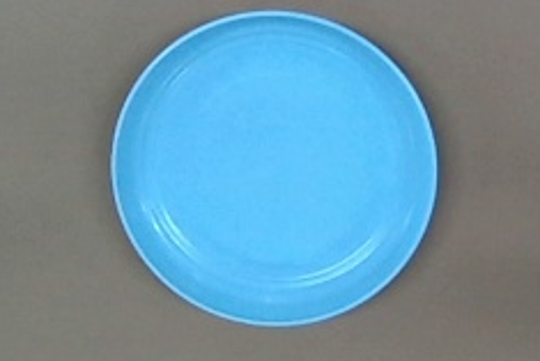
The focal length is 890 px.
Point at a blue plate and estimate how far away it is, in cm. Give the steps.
Pixel: (274, 143)
Opposite edges: (113, 169), (435, 169)
Size in the image = 435 - 113 = 322 px
Actual size ≈ 19.8 cm
Distance from the camera = focal length × actual size / size in the image = 890 × 19.8 / 322 = 54.7 cm
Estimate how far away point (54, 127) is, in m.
0.56
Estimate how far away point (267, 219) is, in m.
0.57
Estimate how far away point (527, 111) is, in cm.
55.9
